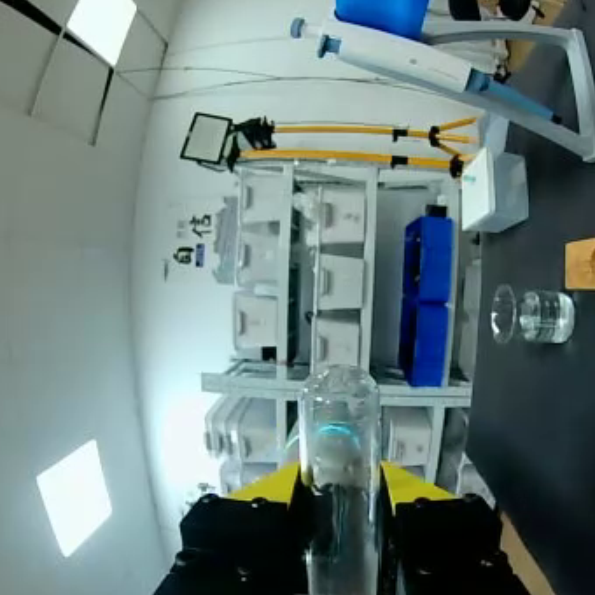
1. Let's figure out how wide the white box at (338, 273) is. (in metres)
Around 0.209 metres, I'd say.
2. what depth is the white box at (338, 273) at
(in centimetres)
173.1 centimetres, roughly.
